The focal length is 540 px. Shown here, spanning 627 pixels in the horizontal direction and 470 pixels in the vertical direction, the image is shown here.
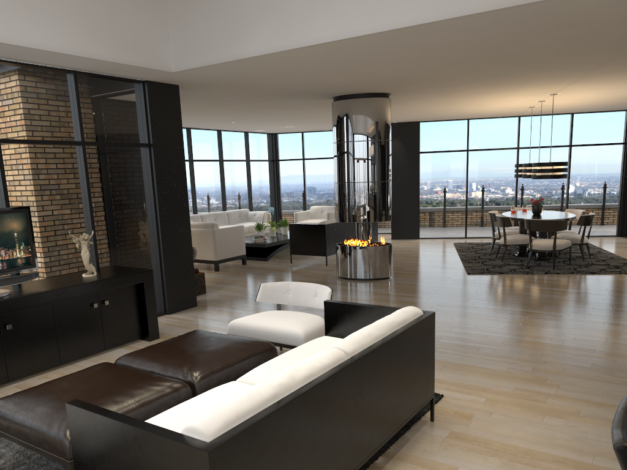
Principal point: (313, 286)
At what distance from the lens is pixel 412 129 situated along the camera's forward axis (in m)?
12.5

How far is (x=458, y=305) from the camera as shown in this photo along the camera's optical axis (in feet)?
21.7

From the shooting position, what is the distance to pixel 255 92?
725 cm

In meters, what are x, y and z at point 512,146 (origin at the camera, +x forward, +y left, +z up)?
(12.25, -4.52, 3.18)

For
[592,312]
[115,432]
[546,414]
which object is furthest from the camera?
[592,312]

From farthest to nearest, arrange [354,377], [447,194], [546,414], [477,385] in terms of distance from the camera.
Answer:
[447,194], [477,385], [546,414], [354,377]

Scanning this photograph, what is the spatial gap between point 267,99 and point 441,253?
4.70 m

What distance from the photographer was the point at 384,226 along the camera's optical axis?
14.4 meters

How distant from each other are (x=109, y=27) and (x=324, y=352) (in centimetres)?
417

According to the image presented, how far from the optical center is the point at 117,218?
605cm

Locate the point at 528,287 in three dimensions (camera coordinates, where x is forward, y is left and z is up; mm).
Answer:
(7425, -2957, -8)

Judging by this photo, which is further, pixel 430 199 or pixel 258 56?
pixel 430 199

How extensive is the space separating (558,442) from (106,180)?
5.02m

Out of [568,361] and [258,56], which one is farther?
[258,56]

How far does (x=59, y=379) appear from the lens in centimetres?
327

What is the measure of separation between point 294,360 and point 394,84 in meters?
5.01

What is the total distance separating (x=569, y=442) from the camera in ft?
10.6

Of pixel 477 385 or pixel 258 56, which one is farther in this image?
pixel 258 56

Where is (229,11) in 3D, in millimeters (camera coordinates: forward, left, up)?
(5146, 796, 2618)

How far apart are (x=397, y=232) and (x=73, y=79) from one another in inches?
349

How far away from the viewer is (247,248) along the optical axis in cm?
1111

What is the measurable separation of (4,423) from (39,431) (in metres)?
0.34

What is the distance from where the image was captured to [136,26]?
528 cm
